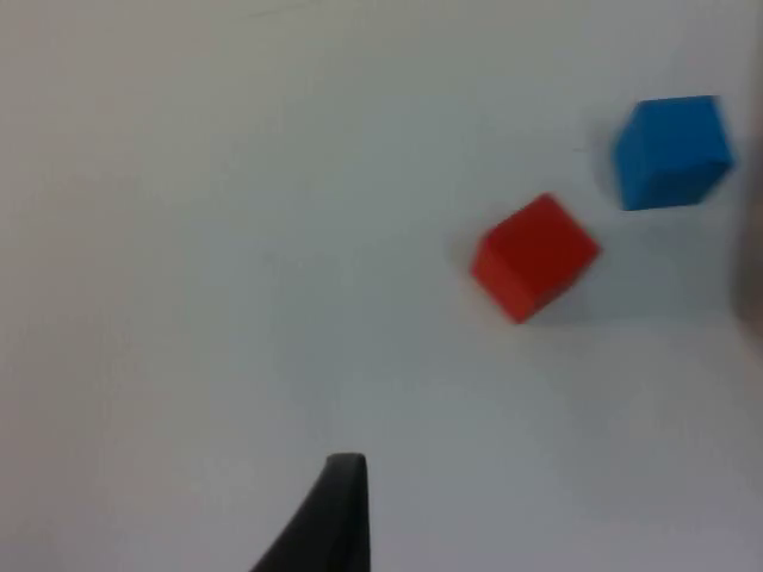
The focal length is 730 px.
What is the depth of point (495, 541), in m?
0.393
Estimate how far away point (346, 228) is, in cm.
46.2
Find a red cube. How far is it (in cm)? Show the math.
Position in the image: (535, 257)
Opposite edges: (489, 295), (572, 218)
Size in pixels = √((572 - 489)² + (295 - 218)²) = 113 px
True size ≈ 6.7 cm
Depth = focal length × true size / size in pixels = 730 × 6.7 / 113 = 43.3 cm
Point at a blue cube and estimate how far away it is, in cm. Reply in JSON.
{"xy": [672, 150], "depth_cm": 42.6}
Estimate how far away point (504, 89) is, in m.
0.504
